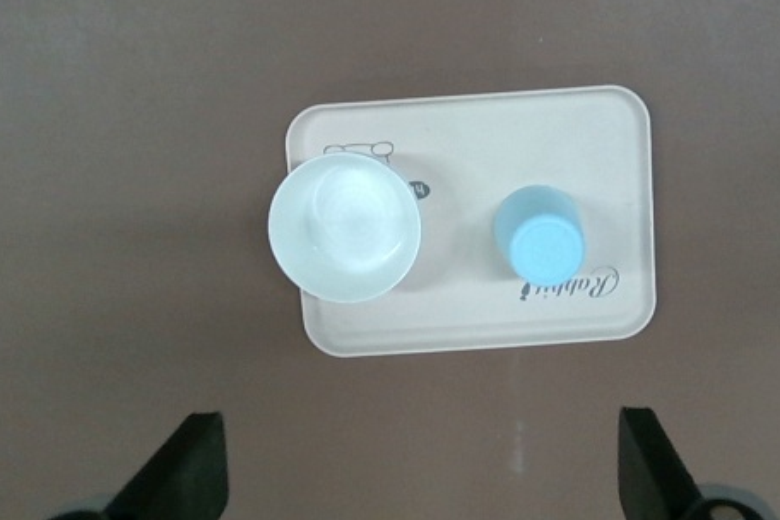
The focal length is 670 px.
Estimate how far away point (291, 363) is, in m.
0.586
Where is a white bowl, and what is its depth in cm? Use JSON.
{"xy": [346, 230], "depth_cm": 55.6}
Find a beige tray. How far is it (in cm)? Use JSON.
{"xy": [599, 122], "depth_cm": 55.9}
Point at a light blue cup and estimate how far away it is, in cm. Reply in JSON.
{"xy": [539, 233], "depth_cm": 48.4}
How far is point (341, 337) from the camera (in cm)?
58.2
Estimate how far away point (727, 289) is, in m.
0.578
